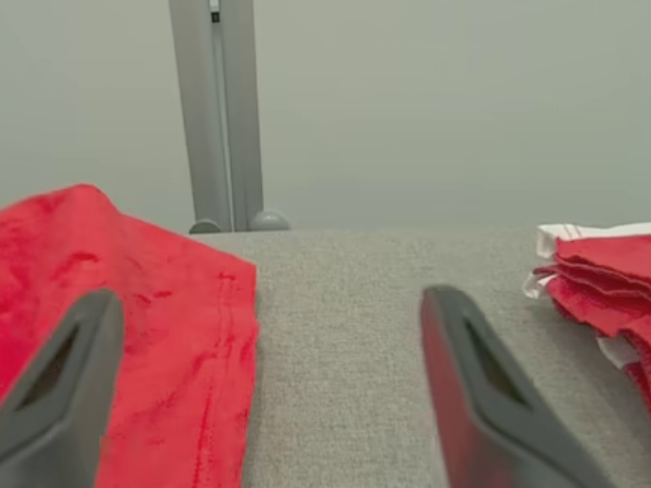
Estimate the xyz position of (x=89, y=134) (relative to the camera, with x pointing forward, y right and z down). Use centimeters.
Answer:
(72.5, -23.6, -11.0)

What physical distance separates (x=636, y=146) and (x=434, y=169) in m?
0.19

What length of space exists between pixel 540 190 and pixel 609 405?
1.594 feet

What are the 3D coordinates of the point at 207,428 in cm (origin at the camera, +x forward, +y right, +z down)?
(26.9, -4.3, 6.8)

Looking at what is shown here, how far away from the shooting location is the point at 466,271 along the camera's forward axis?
16.20 inches

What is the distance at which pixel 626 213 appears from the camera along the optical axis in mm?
781

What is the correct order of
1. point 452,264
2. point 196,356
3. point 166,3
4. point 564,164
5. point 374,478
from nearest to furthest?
point 374,478
point 196,356
point 452,264
point 166,3
point 564,164

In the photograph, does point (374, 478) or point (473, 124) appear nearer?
point (374, 478)

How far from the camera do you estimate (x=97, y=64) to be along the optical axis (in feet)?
2.27

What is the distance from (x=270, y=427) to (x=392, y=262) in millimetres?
156

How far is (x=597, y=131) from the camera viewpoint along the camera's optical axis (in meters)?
0.74

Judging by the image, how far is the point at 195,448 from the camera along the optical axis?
261 millimetres

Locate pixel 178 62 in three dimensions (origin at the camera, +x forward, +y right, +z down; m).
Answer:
(0.698, -0.140, -0.173)

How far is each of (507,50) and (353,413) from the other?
49.9 cm

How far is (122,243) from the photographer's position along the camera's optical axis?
335 millimetres

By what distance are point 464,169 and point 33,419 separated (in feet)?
2.31

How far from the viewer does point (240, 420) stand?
27.4 cm

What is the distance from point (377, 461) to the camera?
0.28 meters

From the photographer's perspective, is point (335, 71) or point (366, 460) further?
point (335, 71)

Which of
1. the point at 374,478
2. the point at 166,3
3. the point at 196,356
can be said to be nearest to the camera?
the point at 374,478

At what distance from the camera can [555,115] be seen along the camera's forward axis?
0.73 metres

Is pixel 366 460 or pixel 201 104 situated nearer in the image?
pixel 366 460

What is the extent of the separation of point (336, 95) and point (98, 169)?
0.25m
